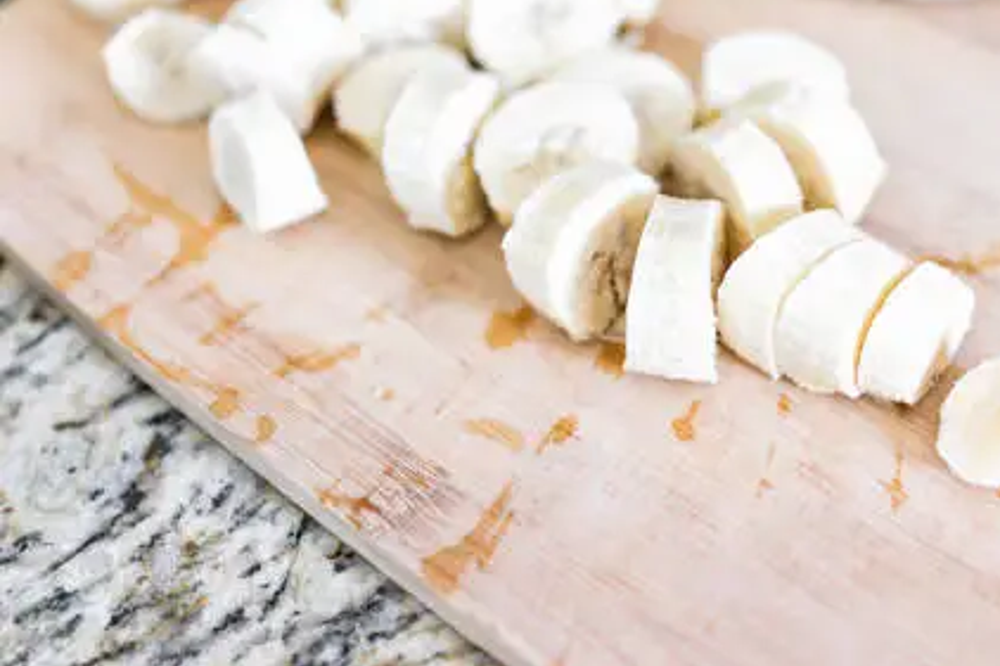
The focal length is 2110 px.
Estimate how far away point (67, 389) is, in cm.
40.9
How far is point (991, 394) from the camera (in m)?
0.389
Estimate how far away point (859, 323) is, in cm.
39.0
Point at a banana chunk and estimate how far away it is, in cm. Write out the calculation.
Location: (676, 292)
Edge pixels: (667, 378), (686, 200)
Size in pixels = √((686 - 667)² + (378 - 200)²) = 179 px
True size ≈ 3.3 cm
Distance from the camera = focal length × true size / size in pixels = 2110 × 3.3 / 179 = 38.9 cm
